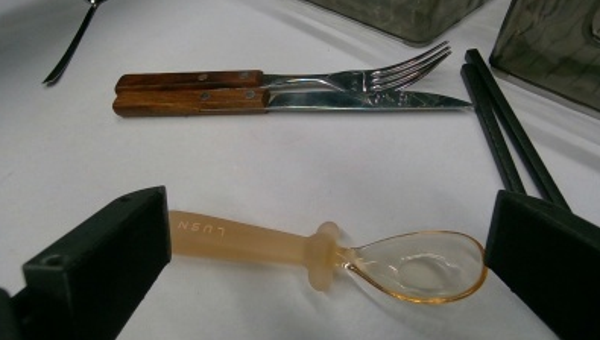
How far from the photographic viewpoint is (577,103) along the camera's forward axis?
15.9 centimetres

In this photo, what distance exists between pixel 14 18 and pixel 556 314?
46.9 centimetres

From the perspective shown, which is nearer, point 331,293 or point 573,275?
point 573,275

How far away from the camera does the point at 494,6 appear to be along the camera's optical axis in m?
0.221

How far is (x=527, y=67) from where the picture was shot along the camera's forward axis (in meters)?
0.167

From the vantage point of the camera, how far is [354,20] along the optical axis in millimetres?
232

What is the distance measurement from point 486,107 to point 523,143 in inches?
1.03

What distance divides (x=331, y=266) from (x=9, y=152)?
211 millimetres

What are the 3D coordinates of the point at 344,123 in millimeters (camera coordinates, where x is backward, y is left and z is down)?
(-175, -23, -24)

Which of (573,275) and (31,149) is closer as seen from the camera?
(573,275)

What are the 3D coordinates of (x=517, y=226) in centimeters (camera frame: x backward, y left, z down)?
(-7.8, -5.1, 1.3)

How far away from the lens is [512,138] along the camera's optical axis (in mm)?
153

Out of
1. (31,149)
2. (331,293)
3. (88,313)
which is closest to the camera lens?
(88,313)

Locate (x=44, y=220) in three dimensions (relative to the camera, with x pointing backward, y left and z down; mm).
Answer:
(-161, 129, 26)

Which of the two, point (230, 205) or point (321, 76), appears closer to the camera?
point (230, 205)

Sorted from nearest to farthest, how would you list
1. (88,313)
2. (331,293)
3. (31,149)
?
(88,313)
(331,293)
(31,149)

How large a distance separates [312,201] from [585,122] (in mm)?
133

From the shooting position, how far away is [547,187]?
0.439 ft

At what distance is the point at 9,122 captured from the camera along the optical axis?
8.59 inches

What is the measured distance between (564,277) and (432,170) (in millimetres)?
85

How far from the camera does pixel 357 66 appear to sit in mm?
203

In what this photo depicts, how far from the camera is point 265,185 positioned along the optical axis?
15.6 centimetres

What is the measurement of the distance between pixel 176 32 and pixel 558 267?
27.9 cm
